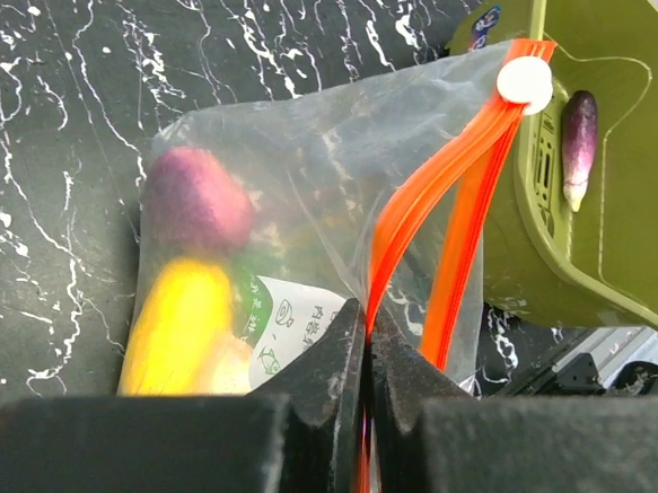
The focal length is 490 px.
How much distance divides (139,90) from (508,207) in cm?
29.6

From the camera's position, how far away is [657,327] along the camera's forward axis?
400 millimetres

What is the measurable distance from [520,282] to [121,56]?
1.196 ft

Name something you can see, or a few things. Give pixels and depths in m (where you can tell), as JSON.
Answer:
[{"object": "zipper", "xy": [431, 199]}, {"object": "white slider", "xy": [523, 81], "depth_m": 0.133}]

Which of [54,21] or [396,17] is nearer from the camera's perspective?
[54,21]

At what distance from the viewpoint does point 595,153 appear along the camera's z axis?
61.2cm

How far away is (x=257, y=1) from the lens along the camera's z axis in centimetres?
45.9

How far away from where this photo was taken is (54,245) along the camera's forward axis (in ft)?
1.112

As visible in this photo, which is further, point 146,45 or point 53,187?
point 146,45

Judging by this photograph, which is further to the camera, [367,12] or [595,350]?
[595,350]

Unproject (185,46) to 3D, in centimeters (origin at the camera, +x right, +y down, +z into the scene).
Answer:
(-11.7, -16.5, 41.5)

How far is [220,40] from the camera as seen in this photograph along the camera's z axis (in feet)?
1.418

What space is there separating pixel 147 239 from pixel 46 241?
62 millimetres

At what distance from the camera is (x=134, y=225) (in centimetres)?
36.7

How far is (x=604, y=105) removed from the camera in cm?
61.9

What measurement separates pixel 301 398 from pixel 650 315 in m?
0.425

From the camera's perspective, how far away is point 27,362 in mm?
318

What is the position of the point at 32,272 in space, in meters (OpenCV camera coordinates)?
(-0.190, 0.017, 0.330)
